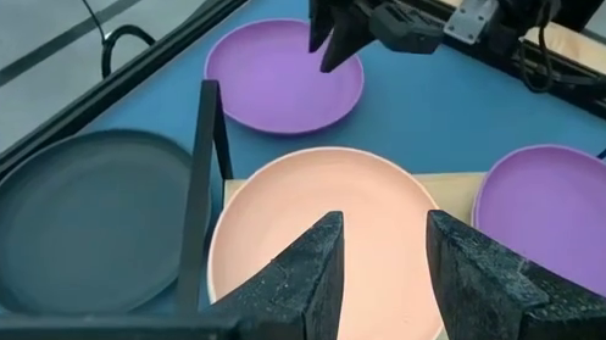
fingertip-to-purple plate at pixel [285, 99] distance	40.6 centimetres
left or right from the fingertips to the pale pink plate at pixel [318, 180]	Left
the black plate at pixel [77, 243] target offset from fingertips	26.9 centimetres to the left, then 14.1 centimetres down, then 21.6 centimetres forward
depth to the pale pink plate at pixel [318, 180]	36.3 centimetres
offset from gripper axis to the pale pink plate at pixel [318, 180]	4.5 centimetres to the left, then 8.7 centimetres down
